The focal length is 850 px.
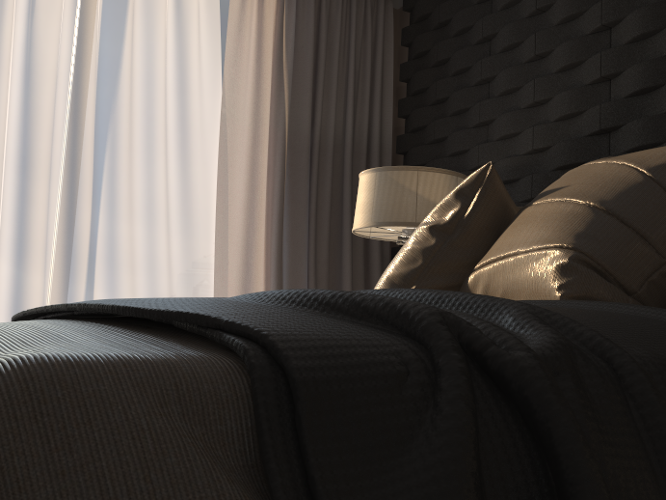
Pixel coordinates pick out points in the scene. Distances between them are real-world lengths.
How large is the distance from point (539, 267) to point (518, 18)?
234 centimetres

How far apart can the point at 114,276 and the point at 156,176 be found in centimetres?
49

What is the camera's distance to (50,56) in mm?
3640

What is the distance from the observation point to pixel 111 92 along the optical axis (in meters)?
3.84

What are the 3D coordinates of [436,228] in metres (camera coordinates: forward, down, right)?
(1.93, -0.05, 0.24)

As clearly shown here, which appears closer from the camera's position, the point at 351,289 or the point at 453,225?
the point at 453,225

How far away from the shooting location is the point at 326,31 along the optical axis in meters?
4.41

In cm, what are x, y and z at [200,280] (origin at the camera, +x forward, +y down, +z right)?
(400, 14, -61)

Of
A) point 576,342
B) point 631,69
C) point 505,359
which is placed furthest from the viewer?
point 631,69

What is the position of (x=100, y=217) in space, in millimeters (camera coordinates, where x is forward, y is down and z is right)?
(3810, -143, -1014)

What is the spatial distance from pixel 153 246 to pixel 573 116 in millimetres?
1924

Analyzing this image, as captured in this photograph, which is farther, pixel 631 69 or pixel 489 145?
pixel 489 145

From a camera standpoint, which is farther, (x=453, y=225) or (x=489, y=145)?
(x=489, y=145)

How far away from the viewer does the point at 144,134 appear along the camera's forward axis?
3.91 metres

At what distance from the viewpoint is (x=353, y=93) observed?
444 centimetres

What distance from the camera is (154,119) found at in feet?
12.8

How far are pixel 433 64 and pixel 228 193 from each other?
3.96ft

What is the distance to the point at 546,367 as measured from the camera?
1.96 feet

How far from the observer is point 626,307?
38.7 inches

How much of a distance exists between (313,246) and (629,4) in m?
1.93

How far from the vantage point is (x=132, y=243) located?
384cm

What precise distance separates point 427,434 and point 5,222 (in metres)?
3.37

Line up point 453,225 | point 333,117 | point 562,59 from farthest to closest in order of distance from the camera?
point 333,117 → point 562,59 → point 453,225
